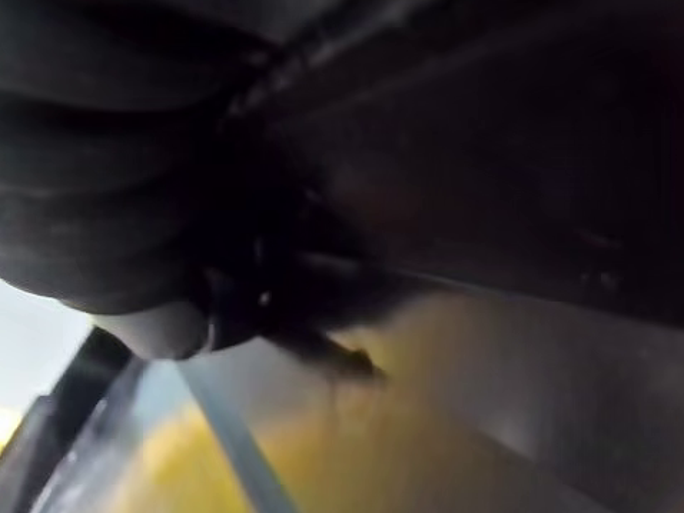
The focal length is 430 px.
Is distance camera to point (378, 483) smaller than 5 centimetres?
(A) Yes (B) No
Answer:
B
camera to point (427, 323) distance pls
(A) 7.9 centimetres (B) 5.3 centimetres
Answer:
A
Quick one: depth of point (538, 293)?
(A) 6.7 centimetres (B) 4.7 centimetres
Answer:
A
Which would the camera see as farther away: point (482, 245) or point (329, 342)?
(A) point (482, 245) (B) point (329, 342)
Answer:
B
